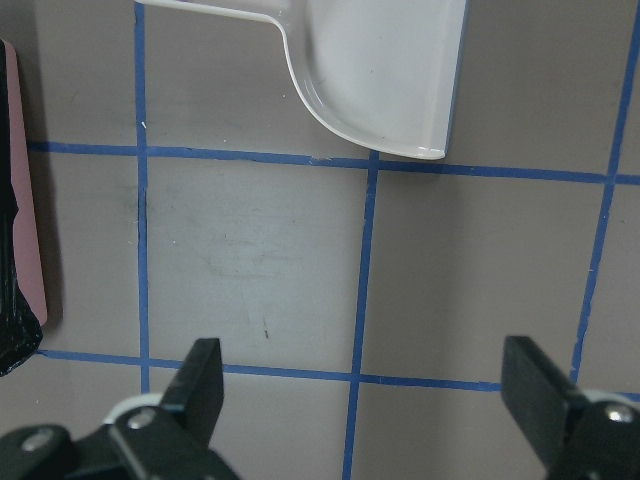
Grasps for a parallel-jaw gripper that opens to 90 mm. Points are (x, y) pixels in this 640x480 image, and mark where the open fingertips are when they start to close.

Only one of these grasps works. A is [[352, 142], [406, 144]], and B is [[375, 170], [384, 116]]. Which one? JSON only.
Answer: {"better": "B", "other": "too_narrow"}

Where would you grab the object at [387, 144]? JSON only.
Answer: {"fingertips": [[366, 159], [378, 124]]}

